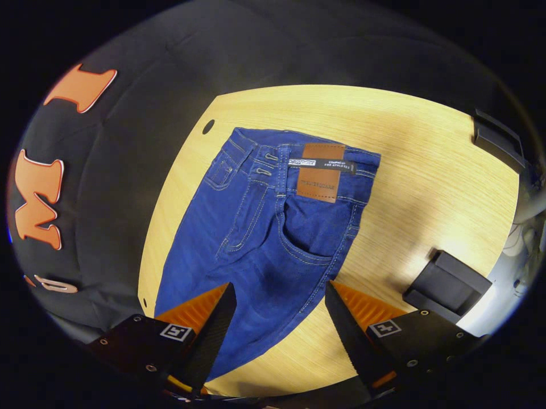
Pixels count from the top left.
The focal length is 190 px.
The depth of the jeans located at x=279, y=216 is 19.4 cm.
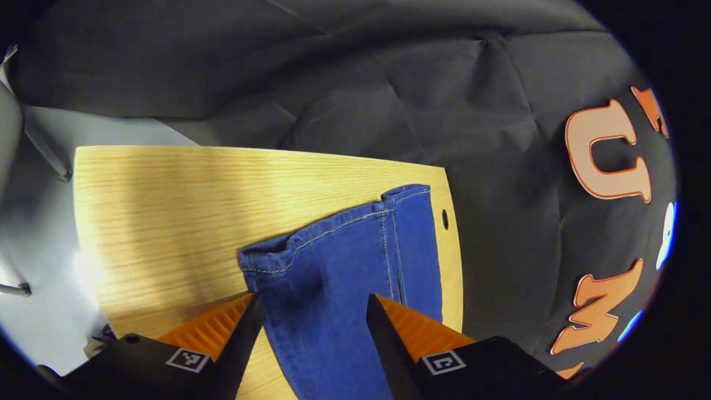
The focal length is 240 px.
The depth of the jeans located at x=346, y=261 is 24.3 cm.
